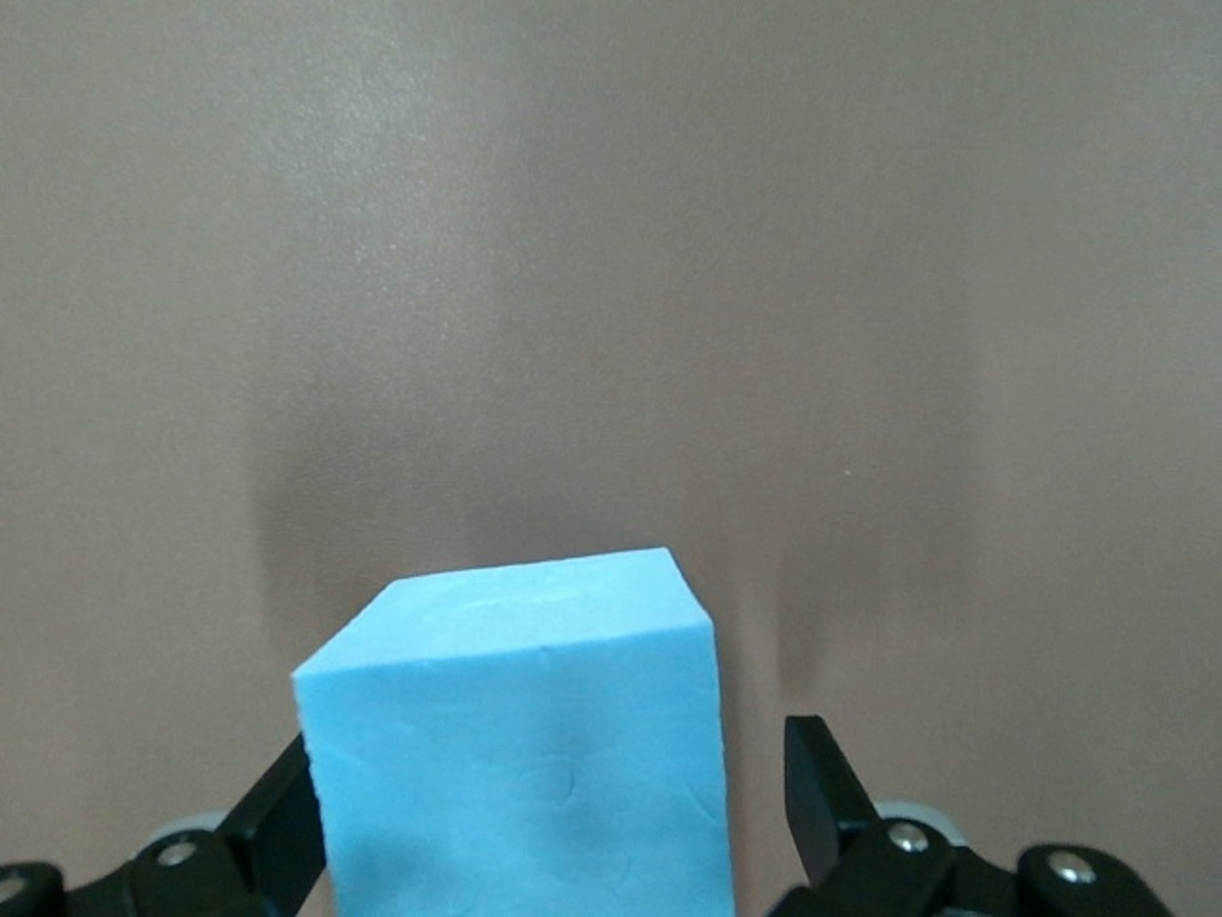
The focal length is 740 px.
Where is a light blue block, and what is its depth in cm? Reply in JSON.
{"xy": [510, 725], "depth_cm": 10.5}
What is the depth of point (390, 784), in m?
0.105
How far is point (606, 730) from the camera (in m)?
0.105
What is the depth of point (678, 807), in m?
0.107
